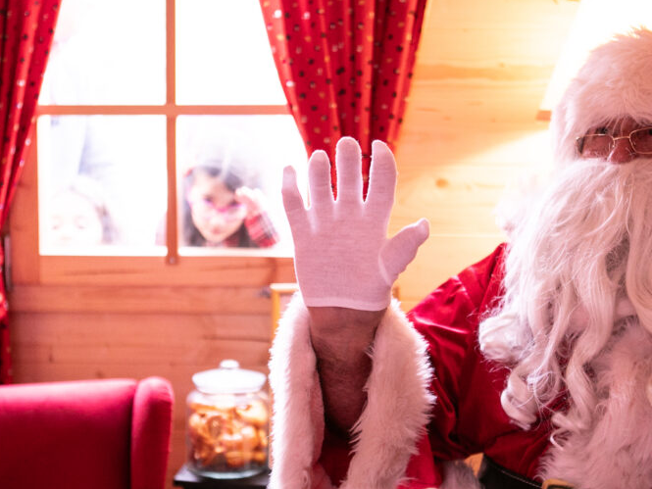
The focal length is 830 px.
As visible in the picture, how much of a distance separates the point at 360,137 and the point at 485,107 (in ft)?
1.23

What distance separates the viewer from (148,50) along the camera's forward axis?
8.27ft

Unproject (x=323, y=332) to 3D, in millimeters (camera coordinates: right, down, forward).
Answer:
(-4, 137, 1287)

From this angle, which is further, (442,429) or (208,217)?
(208,217)

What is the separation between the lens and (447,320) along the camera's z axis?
153 cm

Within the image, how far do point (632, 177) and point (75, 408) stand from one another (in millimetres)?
1314

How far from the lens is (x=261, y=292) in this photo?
2428mm

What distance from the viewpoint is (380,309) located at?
1.23 m

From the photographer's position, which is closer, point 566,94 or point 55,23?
point 566,94

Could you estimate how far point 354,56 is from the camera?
7.38 feet

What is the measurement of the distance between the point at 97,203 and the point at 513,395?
1641mm

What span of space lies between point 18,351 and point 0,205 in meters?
0.45

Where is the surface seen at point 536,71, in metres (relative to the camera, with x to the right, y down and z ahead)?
(0.59, -0.49, 2.29)

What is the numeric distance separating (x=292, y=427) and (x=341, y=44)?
1.25 meters

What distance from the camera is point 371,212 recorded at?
1.20 metres

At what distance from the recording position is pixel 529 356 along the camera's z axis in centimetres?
136

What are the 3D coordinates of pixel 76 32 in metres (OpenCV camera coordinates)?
(-0.75, -0.64, 2.55)

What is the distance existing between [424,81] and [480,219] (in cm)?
42

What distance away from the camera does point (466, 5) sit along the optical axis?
2.29 meters

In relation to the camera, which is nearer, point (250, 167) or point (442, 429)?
point (442, 429)

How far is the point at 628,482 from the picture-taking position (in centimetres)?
123
